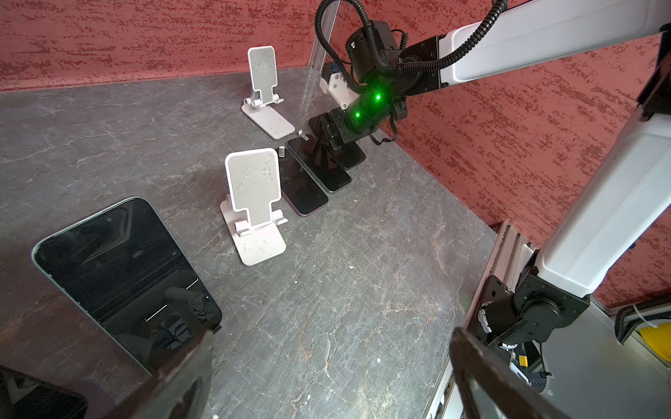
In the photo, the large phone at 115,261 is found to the left of the gripper.
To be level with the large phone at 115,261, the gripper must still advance 80 mm.
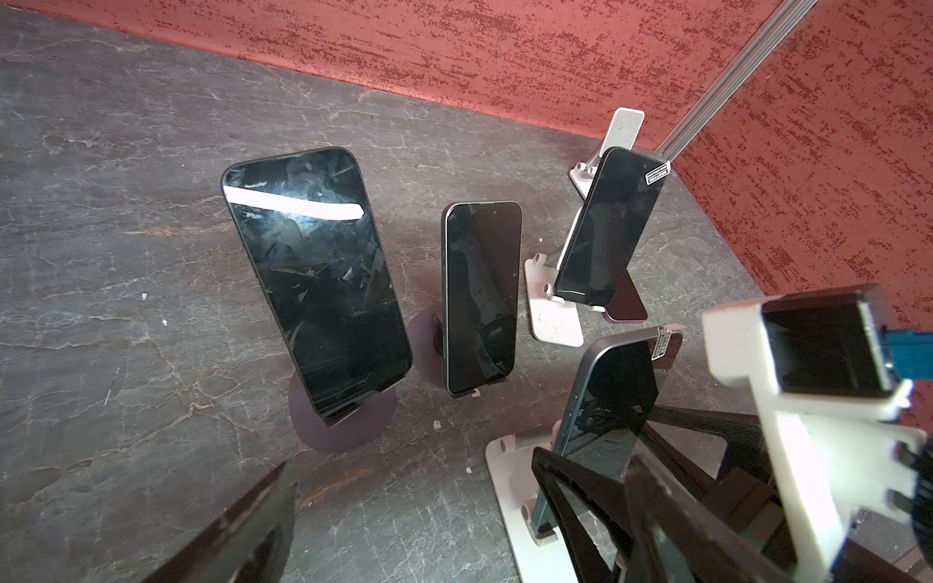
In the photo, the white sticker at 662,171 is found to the right of the gripper.
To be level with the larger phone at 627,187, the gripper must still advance 261 mm.
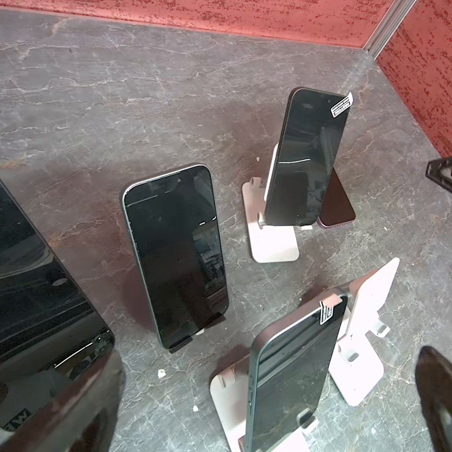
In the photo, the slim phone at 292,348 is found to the right of the gripper.
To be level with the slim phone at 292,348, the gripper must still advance 55 mm.
